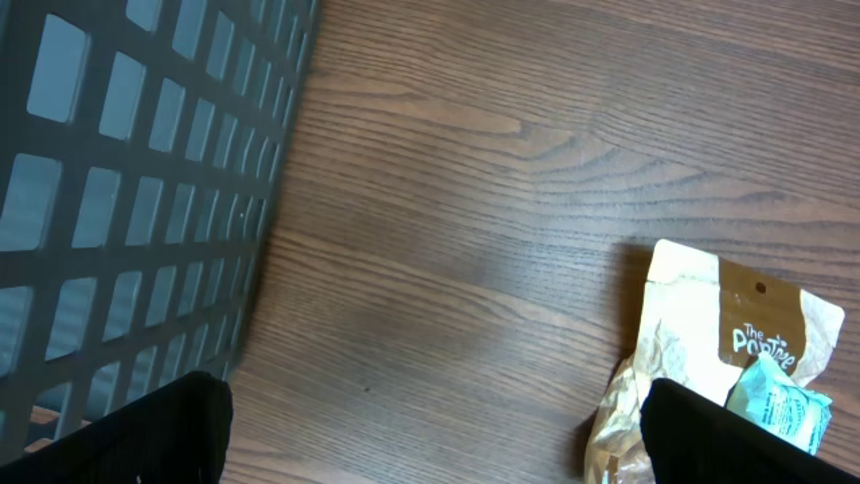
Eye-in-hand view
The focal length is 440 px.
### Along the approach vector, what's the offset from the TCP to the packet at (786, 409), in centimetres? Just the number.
10.3

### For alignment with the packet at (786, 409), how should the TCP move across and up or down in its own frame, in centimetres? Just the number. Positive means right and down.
19.6, 11.4

